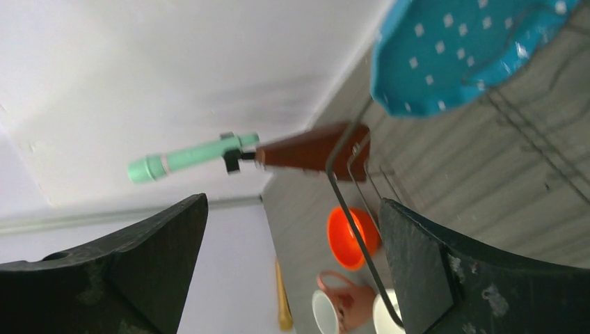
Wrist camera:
How far off is point (332, 73) from whoever took this picture?
Approximately 24.3 in.
Is it point (241, 303) or point (181, 82) that's closer to the camera?
Point (181, 82).
Tell me the distance from the viewpoint to point (458, 179).
Approximately 15.7 in.
Give me the range from the camera to point (56, 74).
Approximately 17.9 in.
